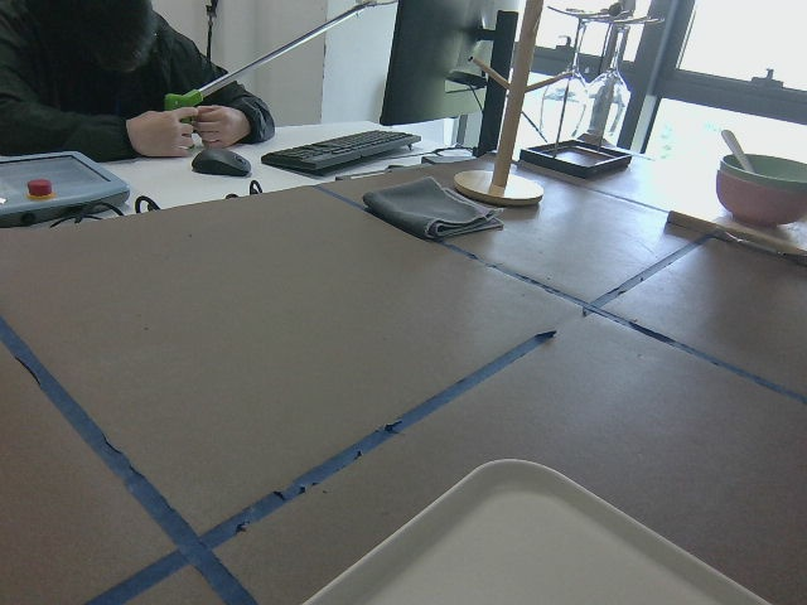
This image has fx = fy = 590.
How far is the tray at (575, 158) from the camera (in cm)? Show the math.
True size ≈ 17.2 cm
Edges: (527, 148), (621, 167)
Apparent size = √((621 - 527)² + (167 - 148)²) = 96 px
Depth = focal length · true size / apparent size = 590 · 17.2 / 96 = 105.7 cm
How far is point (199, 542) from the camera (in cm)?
26.3
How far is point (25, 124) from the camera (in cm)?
103.8
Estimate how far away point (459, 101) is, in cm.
116.8
